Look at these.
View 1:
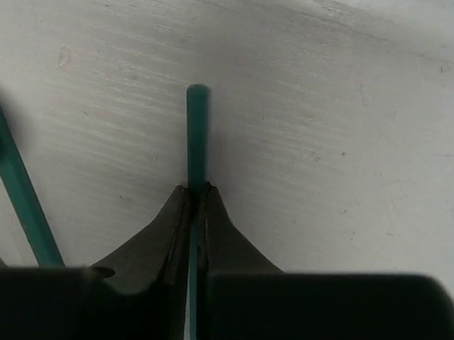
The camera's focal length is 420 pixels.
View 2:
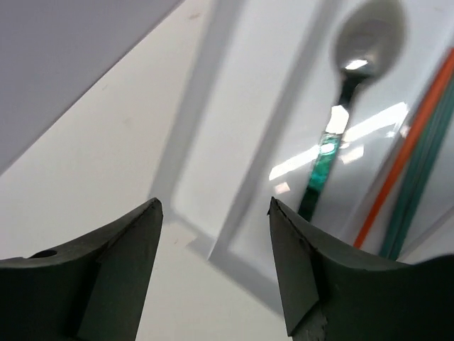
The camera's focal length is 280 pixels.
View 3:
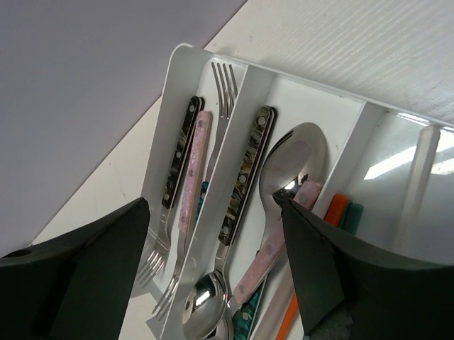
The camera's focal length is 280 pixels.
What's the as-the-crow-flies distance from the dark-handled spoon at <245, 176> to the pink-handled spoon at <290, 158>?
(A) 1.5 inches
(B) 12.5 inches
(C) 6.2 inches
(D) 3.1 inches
A
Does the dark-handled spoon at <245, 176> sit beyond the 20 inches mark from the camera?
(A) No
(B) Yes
A
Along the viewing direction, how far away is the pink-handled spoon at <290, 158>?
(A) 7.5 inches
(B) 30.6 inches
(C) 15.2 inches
A
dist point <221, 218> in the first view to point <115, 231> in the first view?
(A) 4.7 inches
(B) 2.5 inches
B
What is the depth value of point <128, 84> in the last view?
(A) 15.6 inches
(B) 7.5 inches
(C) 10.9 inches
C
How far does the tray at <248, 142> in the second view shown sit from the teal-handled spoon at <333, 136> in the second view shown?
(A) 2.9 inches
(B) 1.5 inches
A
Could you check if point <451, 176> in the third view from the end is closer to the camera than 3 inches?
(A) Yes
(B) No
B
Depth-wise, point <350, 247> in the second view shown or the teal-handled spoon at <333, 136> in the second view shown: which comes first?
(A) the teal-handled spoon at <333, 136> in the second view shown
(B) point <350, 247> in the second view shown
B
